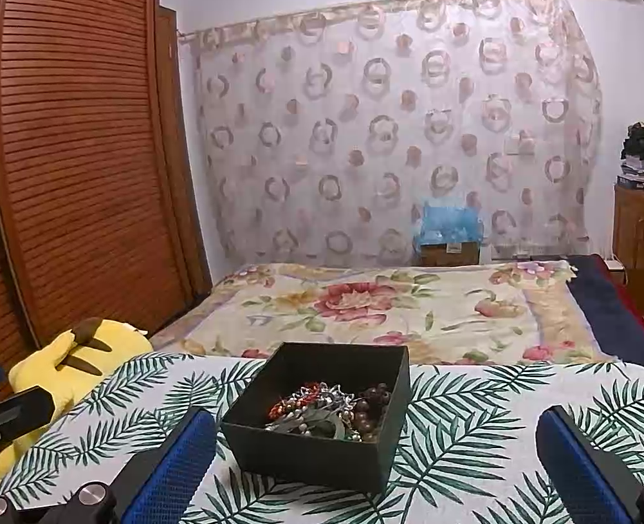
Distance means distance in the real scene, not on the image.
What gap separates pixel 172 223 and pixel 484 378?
1.321 m

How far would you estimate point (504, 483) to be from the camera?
23.6 centimetres

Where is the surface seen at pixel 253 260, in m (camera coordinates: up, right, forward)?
(0.014, -0.432, 2.493)

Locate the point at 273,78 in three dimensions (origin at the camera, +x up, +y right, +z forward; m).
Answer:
(1.058, -0.307, 2.118)

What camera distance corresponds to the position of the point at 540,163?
1845mm

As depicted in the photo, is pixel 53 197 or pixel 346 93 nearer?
pixel 53 197

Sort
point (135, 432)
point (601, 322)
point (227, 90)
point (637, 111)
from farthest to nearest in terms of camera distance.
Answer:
point (227, 90), point (637, 111), point (601, 322), point (135, 432)

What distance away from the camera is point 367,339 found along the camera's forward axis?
1047mm

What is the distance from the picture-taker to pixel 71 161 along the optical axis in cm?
95.5

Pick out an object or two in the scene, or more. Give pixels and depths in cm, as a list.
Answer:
- yellow plush toy [70, 363]: 67.8 cm
- open black box [314, 456]: 25.9 cm

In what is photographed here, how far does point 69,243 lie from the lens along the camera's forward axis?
37.44 inches

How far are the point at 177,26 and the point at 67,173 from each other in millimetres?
1820

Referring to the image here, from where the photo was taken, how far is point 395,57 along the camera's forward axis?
6.311ft

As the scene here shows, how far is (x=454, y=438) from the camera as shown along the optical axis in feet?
0.964

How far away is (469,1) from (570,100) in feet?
2.498

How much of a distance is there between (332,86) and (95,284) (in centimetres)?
160.6

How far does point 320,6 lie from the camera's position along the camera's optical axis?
1.940 metres

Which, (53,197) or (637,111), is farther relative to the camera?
(637,111)
